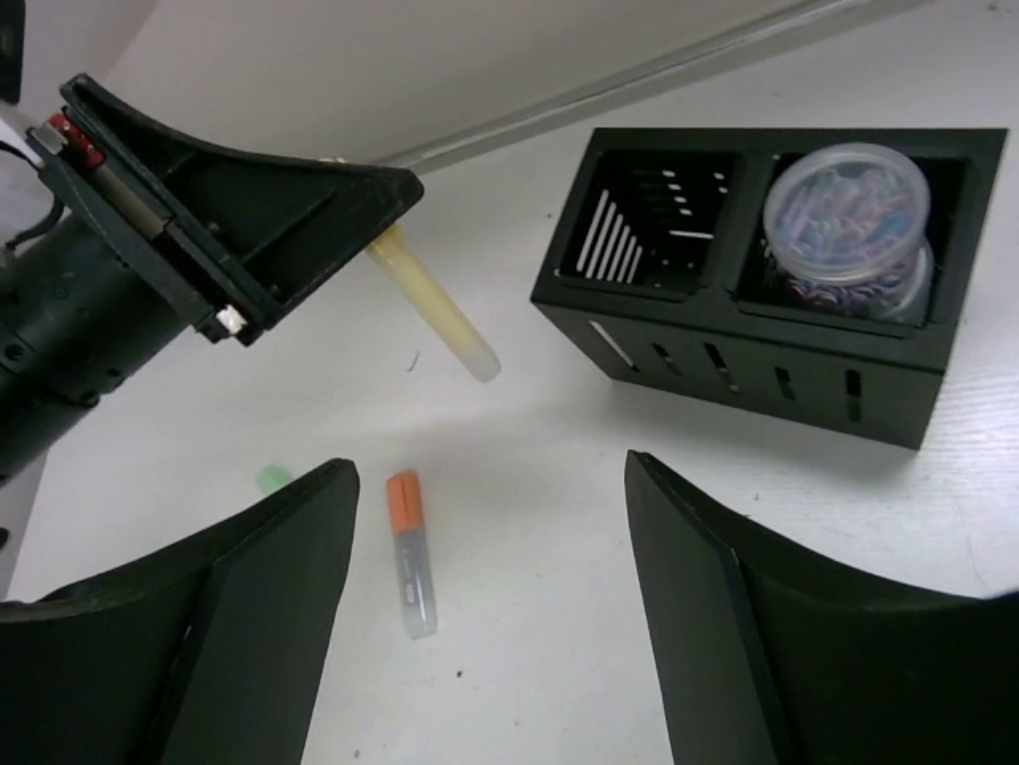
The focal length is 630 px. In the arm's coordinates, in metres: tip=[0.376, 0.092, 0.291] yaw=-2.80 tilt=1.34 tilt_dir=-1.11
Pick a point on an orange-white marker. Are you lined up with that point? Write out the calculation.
Orange-white marker: pixel (402, 486)
Spot straight below the gripper: (722, 592)
Gap right in the image ≈ -0.221 m
Gap up in the image ≈ 0.090 m
Image right, in the arm's axes = (cos(yaw), sin(yaw)) = (cos(-2.80), sin(-2.80)) = (-0.942, -0.335)
Image up, in the arm's axes = (-sin(yaw), cos(yaw)) = (0.335, -0.942)
Move = gap right × image right + gap up × image up = -0.221 × (-0.942, -0.335) + 0.090 × (0.335, -0.942) = (0.238, -0.011) m
Goal = tip + move = (0.376, 0.092) + (0.238, -0.011) = (0.614, 0.081) m
Distance to move = √(0.238² + (-0.011)²) = 0.238 m
Lined up (within 0.02 m)? 0.238 ≥ 0.02, so no
